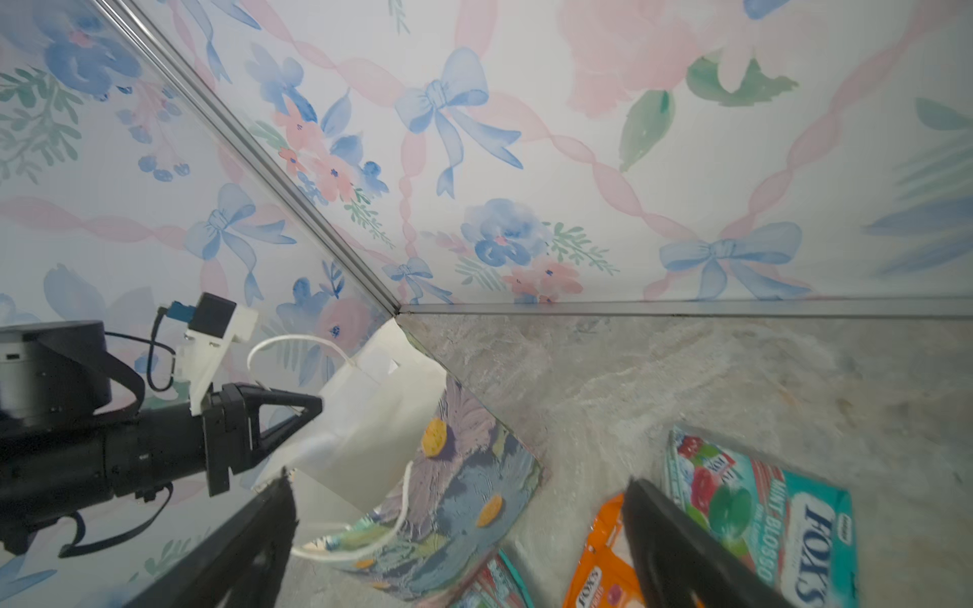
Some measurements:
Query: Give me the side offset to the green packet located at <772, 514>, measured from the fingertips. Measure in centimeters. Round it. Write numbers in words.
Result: Right: twenty-nine centimetres
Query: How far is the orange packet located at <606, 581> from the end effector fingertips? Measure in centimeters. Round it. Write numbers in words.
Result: Thirty-six centimetres
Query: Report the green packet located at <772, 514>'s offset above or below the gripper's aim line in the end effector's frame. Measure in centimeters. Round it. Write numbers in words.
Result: Down: twenty-one centimetres
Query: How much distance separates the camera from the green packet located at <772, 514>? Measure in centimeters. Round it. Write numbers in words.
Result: Thirty-one centimetres
